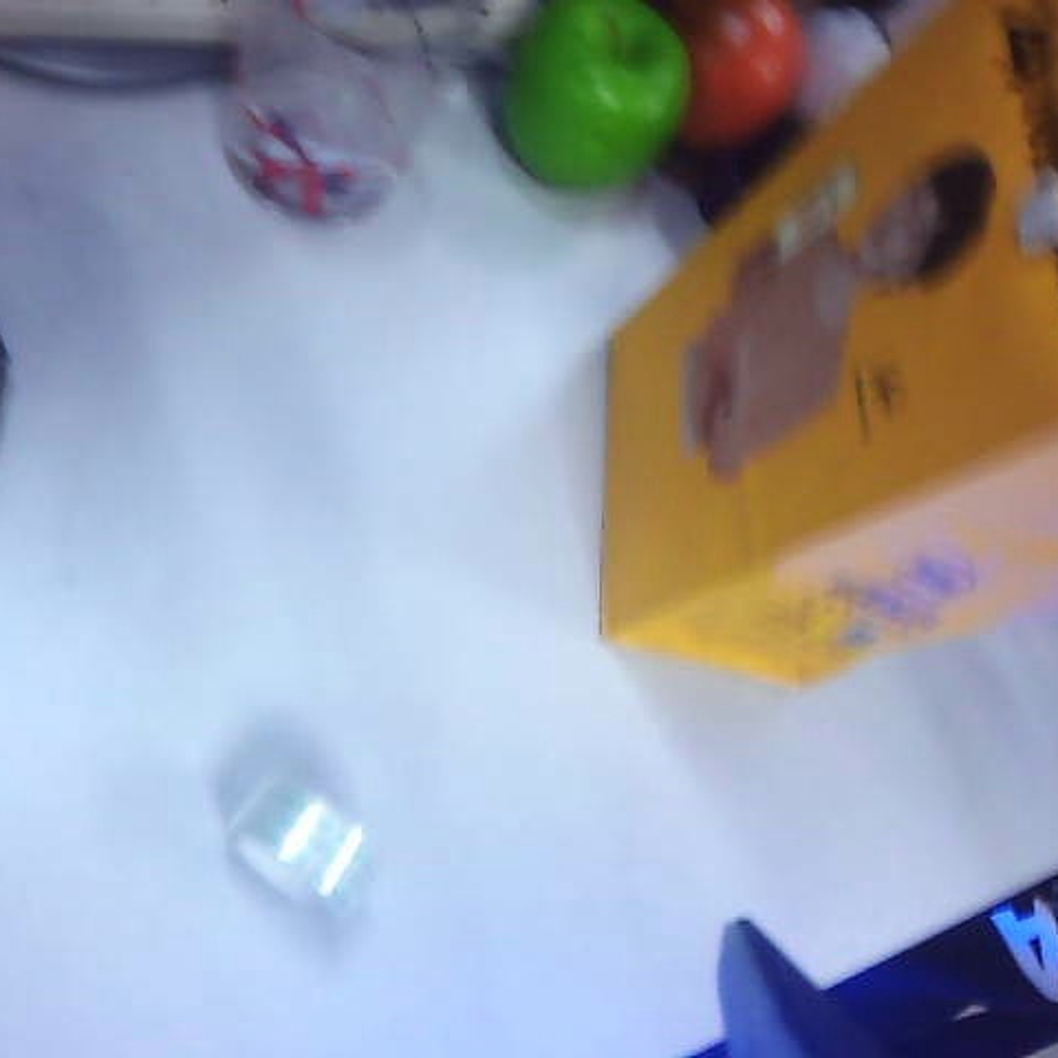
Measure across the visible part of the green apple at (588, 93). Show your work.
True size: about 8.0 cm
Endpoints: (505, 93), (688, 93)
Size in pixels = 688 - 505 = 183 px
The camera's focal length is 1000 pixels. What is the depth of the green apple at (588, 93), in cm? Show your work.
Distance = focal length * true size / size in pixels = 1000 * 8.0 / 183 = 43.7 cm
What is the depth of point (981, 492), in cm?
25.4
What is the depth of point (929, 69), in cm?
28.4
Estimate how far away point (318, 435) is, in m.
0.382
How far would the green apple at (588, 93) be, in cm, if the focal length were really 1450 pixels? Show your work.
Distance = focal length * true size / size in pixels = 1450 * 8.0 / 183 = 63.4 cm
